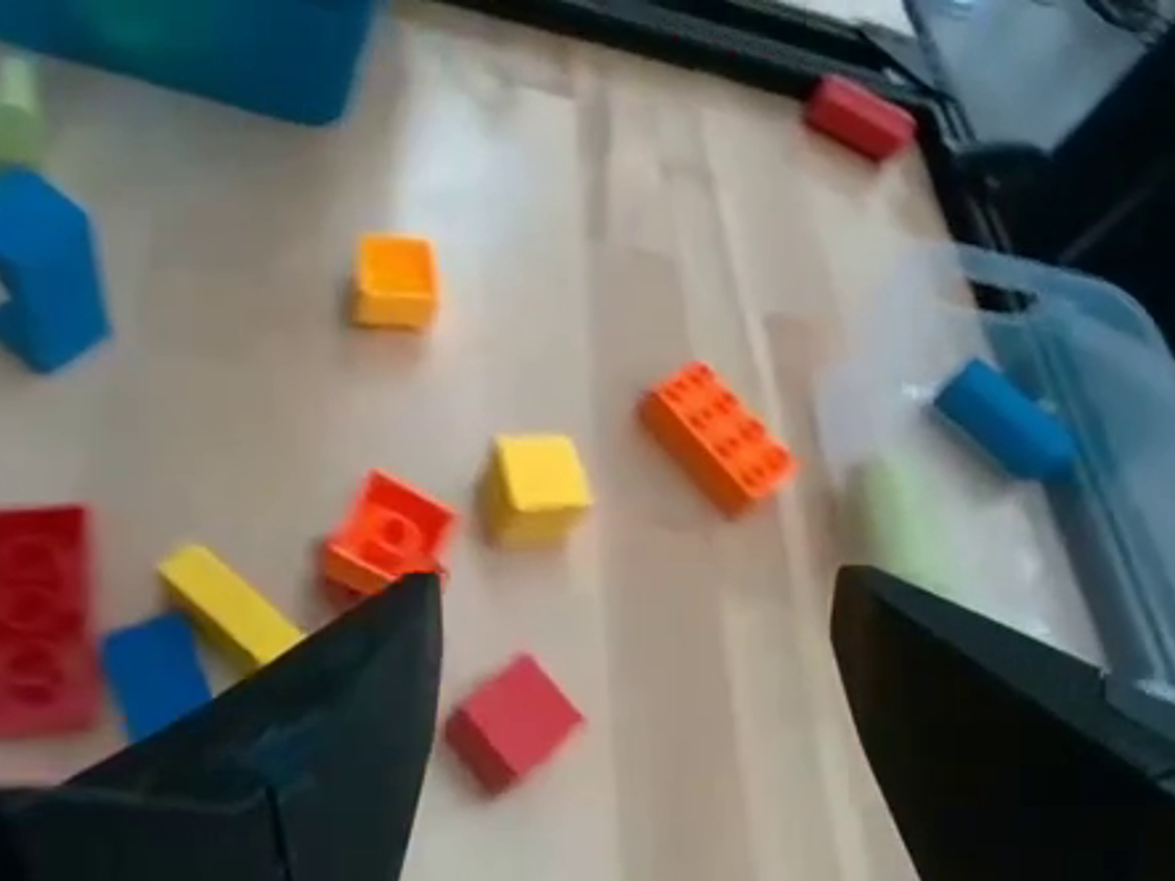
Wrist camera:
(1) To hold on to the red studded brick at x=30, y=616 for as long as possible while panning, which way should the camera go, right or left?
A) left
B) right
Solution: A)
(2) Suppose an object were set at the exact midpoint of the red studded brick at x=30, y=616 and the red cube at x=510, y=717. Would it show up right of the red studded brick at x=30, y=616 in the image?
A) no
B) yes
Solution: B)
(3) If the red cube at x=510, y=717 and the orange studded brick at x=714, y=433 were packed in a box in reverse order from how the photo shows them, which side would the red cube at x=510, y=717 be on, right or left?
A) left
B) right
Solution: B)
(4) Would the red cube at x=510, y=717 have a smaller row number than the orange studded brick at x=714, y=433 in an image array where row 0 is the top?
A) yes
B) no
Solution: B)
